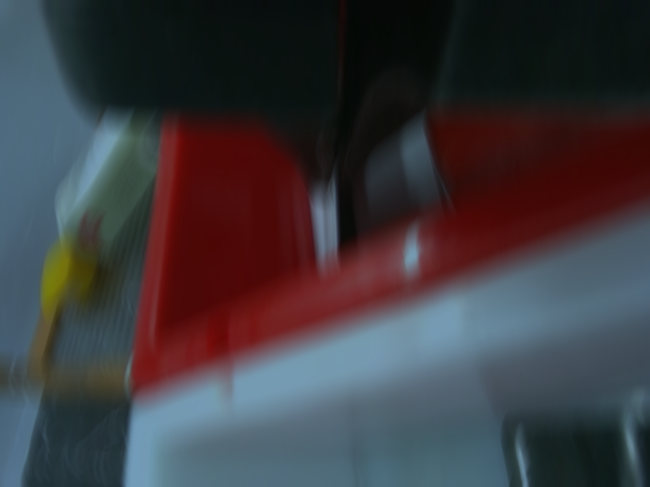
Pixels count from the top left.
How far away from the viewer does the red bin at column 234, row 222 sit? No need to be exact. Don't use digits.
One hundred thirty-eight millimetres

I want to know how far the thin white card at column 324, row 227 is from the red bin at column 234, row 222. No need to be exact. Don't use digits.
Forty-three millimetres

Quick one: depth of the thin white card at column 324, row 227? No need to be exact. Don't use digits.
One hundred seventy millimetres

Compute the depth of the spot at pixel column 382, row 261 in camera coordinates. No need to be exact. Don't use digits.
Sixty-eight millimetres

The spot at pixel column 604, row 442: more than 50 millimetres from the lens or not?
Yes

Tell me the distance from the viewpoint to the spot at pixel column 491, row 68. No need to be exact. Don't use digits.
Thirty-one millimetres

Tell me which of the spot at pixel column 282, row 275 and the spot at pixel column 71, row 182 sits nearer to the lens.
The spot at pixel column 282, row 275

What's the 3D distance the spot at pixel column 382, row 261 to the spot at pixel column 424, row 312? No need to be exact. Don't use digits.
Ten millimetres

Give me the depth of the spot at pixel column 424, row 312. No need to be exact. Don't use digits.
Sixty-five millimetres

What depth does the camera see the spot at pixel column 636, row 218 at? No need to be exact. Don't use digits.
Fifty-two millimetres

